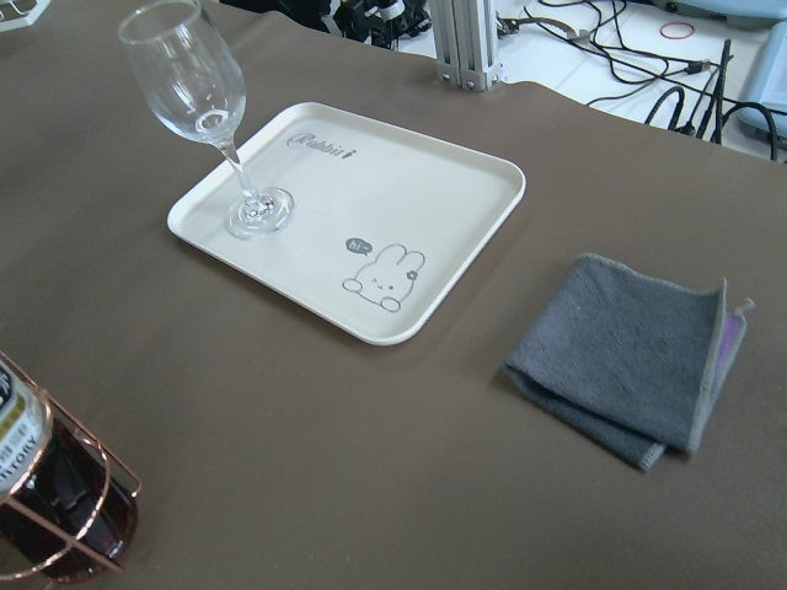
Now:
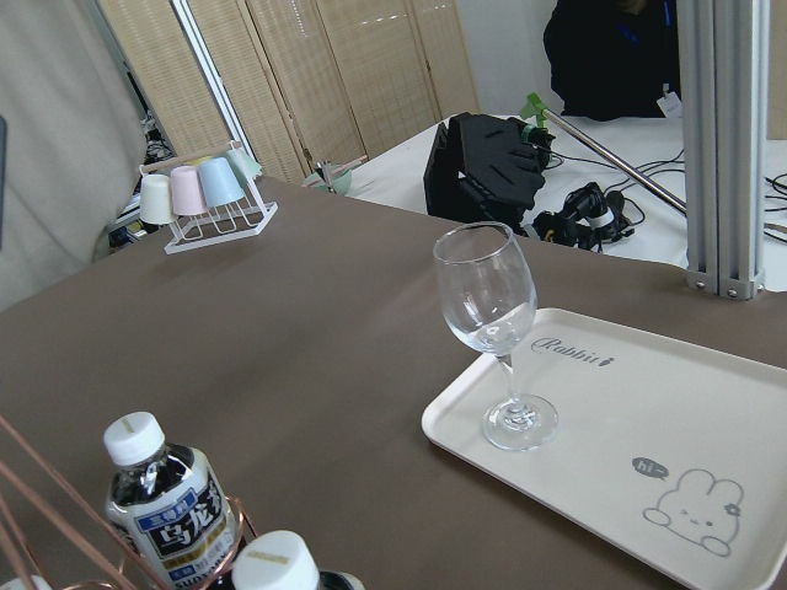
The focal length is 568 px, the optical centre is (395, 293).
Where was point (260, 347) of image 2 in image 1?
[21, 152]
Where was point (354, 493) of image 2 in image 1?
[100, 287]
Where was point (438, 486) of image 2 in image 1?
[177, 274]
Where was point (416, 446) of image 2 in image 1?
[164, 241]
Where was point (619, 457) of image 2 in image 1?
[336, 239]
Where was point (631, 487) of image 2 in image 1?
[339, 263]
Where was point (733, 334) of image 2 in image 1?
[461, 125]
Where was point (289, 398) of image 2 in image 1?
[47, 203]
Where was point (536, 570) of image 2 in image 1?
[246, 336]
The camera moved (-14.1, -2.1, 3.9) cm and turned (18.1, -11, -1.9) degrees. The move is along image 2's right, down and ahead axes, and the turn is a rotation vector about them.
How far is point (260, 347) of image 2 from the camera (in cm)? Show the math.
Match in image 1: (21, 152)
Lens distortion: small
Without the rotation = (21, 152) rotated by (-18.1, 11, 1.9) degrees = (171, 330)
Parallax in x = 171 - 260 = -89 px
Pixels from centre = 171 - 395 = -224 px
Depth = (focal length * move right - pixels from centre * move ahead) / parallax = (568 * (-14.1) - (-224) * 3.9) / (-89) = (-8008.8 - (-873.6)) / (-89) = -7135.2 / (-89) = 80.2 cm
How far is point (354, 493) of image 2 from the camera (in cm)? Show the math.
Match in image 1: (100, 287)
Lens distortion: small
Without the rotation = (100, 287) rotated by (-18.1, 11, 1.9) degrees = (216, 458)
Parallax in x = 216 - 354 = -138 px
Pixels from centre = 216 - 395 = -179 px
Depth = (focal length * move right - pixels from centre * move ahead) / parallax = (568 * (-14.1) - (-179) * 3.9) / (-138) = (-8008.8 - (-698.1)) / (-138) = -7310.7 / (-138) = 53.0 cm
